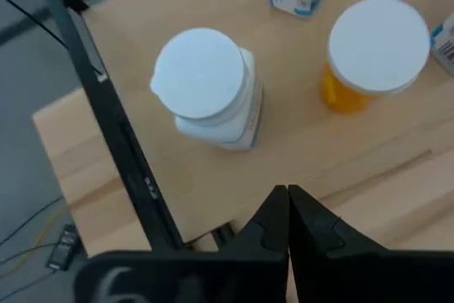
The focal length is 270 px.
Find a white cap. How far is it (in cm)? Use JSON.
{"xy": [379, 42], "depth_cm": 12.2}
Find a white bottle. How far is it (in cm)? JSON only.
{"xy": [206, 85], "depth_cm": 11.5}
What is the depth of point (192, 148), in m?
0.198
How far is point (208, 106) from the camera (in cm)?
11.5
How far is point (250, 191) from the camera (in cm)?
19.2
